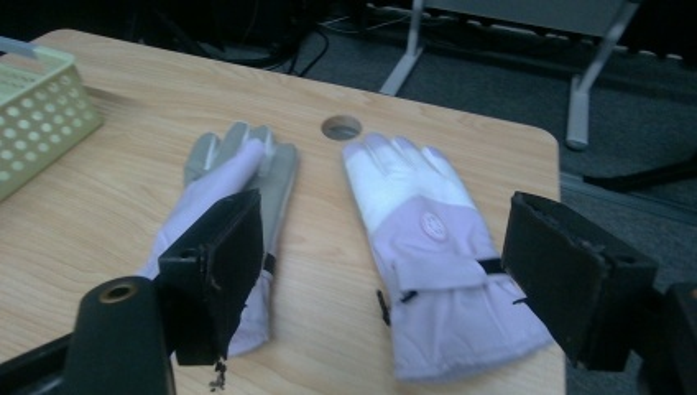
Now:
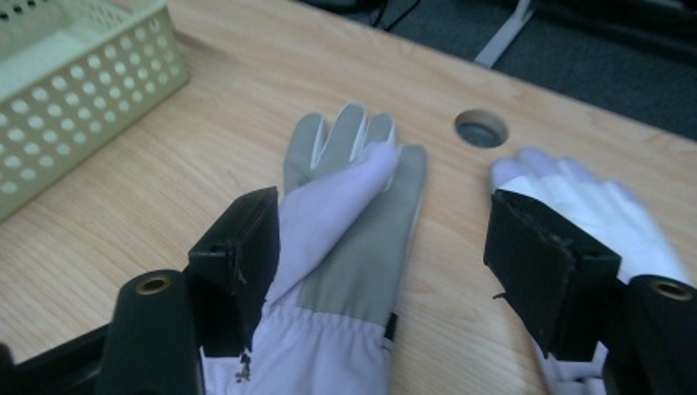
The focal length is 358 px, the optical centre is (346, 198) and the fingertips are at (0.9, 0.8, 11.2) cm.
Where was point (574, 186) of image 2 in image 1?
[398, 152]
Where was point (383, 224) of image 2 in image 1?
[262, 199]
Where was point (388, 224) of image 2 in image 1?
[265, 198]
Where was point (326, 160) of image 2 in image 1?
[217, 162]
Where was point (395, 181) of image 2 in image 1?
[271, 170]
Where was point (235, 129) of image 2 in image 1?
[145, 154]
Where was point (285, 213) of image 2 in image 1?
[183, 200]
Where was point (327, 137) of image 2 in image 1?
[219, 147]
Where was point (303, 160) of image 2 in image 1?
[198, 164]
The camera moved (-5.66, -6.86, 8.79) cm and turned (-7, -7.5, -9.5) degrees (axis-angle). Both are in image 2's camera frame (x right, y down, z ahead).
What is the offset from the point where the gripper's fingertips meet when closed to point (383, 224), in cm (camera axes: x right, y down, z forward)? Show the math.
Match in image 1: (262, 199)
Lens distortion: small
Corrected for the turn = (262, 199) rotated by (7, 7.5, 9.5) degrees = (314, 146)
Disparity in y = 146 - 224 = -78 px
Pixels from centre = 146 - 198 = -52 px
Depth = (focal length * move down - pixels from centre * move ahead) / disparity = (358 * (-6.86) - (-52) * 8.79) / (-78) = (-2455.88 - (-457.08)) / (-78) = -1998.8 / (-78) = 25.6 cm
Right of the camera = (x - centre x) * depth / focal length = (383 - 346) * 25.6 / 358 = 2.6 cm
Down from the camera = (y - centre y) * depth / focal length = (224 - 198) * 25.6 / 358 = 1.9 cm
From the fingertips = (right, down, depth) - fingertips = (2.6, 1.9, 25.6) - (0.9, 0.8, 11.2) = (1.7, 1.1, 14.4) cm
Between the fingers? no
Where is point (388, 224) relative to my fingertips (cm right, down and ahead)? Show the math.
Match in image 1: (265, 198)
Lens distortion: small
Corrected for the turn = (265, 198) rotated by (7, 7.5, 9.5) degrees = (317, 145)
Disparity in y = 145 - 224 = -79 px
Pixels from centre = 145 - 198 = -53 px
Depth = (focal length * move down - pixels from centre * move ahead) / disparity = (358 * (-6.86) - (-53) * 8.79) / (-79) = (-2455.88 - (-465.87)) / (-79) = -1990.01 / (-79) = 25.2 cm
Right of the camera = (x - centre x) * depth / focal length = (388 - 346) * 25.2 / 358 = 3.0 cm
Down from the camera = (y - centre y) * depth / focal length = (224 - 198) * 25.2 / 358 = 1.8 cm
From the fingertips = (right, down, depth) - fingertips = (3.0, 1.8, 25.2) - (0.9, 0.8, 11.2) = (2.1, 1.0, 14.0) cm
Between the fingers? no
